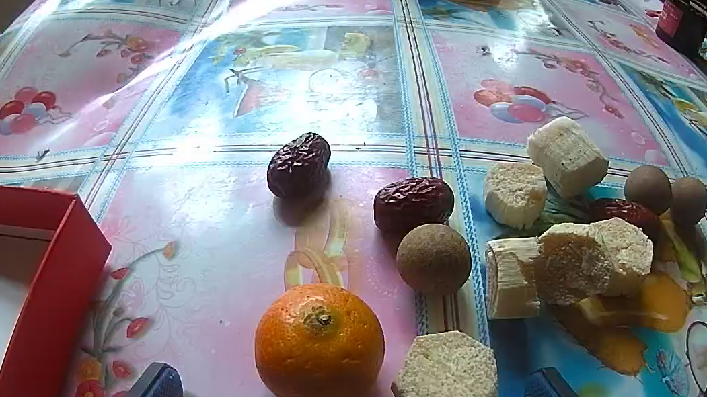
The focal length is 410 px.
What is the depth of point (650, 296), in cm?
13.0
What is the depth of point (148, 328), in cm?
12.3
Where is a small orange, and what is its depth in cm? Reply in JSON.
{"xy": [318, 342], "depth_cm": 9.3}
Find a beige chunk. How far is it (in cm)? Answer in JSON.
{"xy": [445, 381], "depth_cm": 9.8}
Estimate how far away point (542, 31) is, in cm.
26.1
